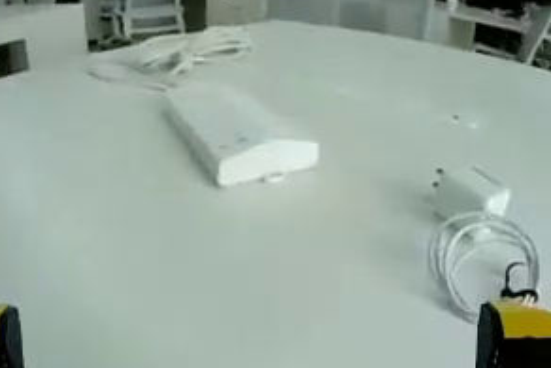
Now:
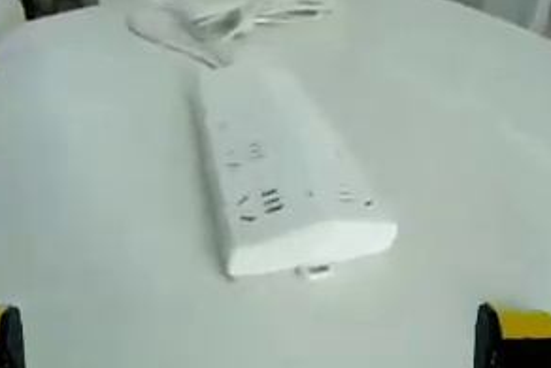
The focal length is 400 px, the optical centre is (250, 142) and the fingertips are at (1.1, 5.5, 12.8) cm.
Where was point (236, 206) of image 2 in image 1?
[216, 143]
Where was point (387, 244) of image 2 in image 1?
[316, 159]
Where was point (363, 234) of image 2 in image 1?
[300, 152]
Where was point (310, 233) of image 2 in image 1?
[268, 148]
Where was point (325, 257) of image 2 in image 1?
[279, 167]
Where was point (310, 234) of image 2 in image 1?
[268, 149]
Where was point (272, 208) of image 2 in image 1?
[241, 140]
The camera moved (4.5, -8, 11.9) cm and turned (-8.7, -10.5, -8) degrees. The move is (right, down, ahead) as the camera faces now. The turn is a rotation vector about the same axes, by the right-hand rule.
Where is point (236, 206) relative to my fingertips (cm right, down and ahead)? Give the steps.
In image 1: (216, 143)
Lens distortion: small
Corrected for the turn = (216, 143) rotated by (8.7, 10.5, 8) degrees = (294, 82)
Shift in y = 82 - 206 = -124 px
Pixels from centre = 82 - 142 = -60 px
Depth = (focal length · move down - pixels from centre · move ahead) / shift = (400 · (-8) - (-60) · 11.9) / (-124) = (-3200 - (-714)) / (-124) = -2486 / (-124) = 20.0 cm
Right of the camera = (x - centre x) · depth / focal length = (236 - 250) · 20.0 / 400 = -0.7 cm
Down from the camera = (y - centre y) · depth / focal length = (206 - 142) · 20.0 / 400 = 3.2 cm
Offset = (right, down, depth) - fingertips = (-0.7, 3.2, 20.0) - (1.1, 5.5, 12.8) = (-1.8, -2.3, 7.2) cm
Is that point where the fingertips would close? no
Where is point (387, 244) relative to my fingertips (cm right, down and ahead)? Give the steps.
In image 1: (316, 159)
Lens distortion: large, but it has little effect on this depth
Corrected for the turn = (316, 159) rotated by (8.7, 10.5, 8) degrees = (396, 112)
Shift in y = 112 - 244 = -132 px
Pixels from centre = 112 - 142 = -30 px
Depth = (focal length · move down - pixels from centre · move ahead) / shift = (400 · (-8) - (-30) · 11.9) / (-132) = (-3200 - (-357)) / (-132) = -2843 / (-132) = 21.5 cm
Right of the camera ≈ 7.9 cm
Down from the camera ≈ 5.9 cm
Offset = (right, down, depth) - fingertips = (7.9, 5.9, 21.5) - (1.1, 5.5, 12.8) = (6.8, 0.4, 8.7) cm
Is that point where the fingertips would close? no
